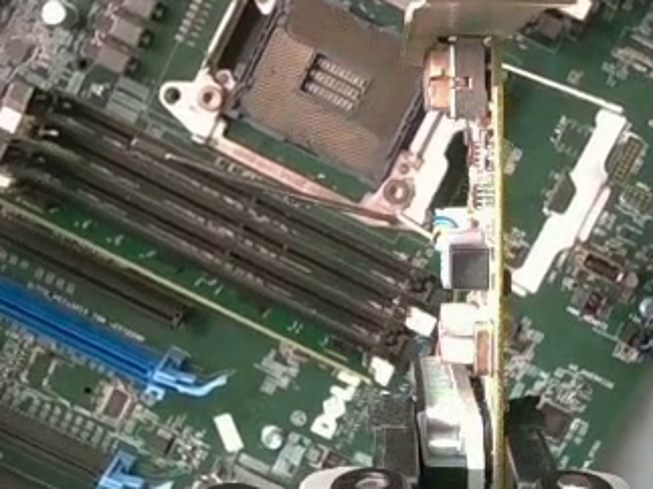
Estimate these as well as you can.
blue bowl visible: No
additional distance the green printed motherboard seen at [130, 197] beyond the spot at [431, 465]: 14.5 centimeters
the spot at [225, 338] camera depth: 28.6 centimeters
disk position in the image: No disk visible
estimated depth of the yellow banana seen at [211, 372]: Yellow banana not found
